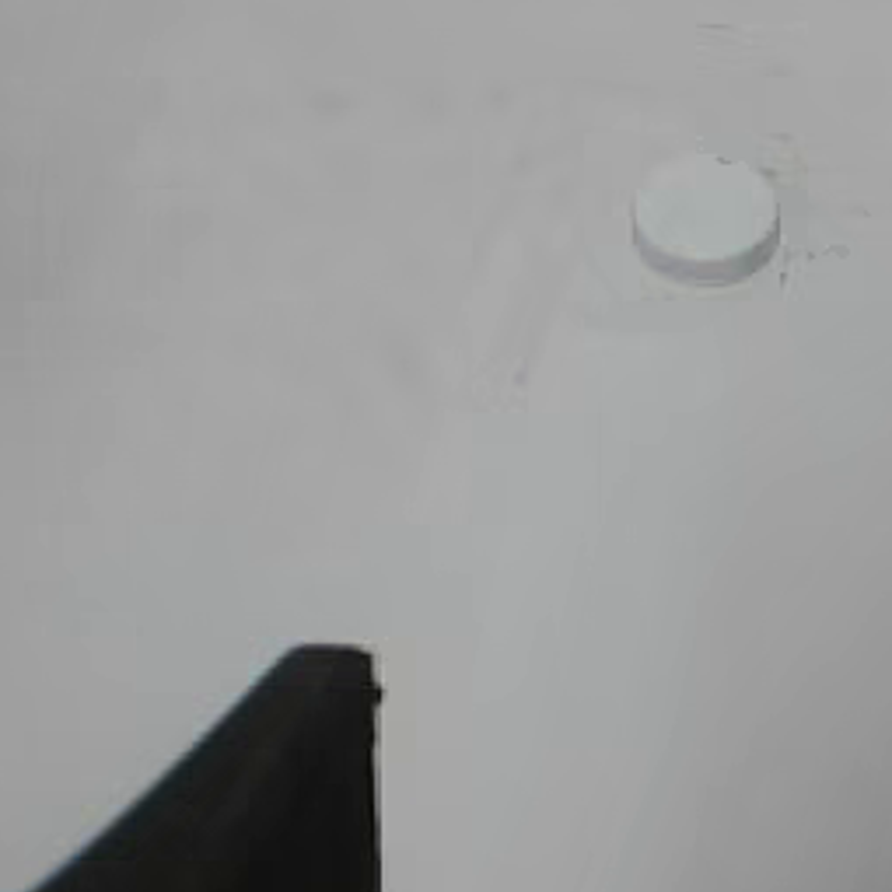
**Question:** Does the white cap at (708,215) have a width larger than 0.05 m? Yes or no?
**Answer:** No

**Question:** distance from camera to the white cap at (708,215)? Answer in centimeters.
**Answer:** 45.0 cm or so.

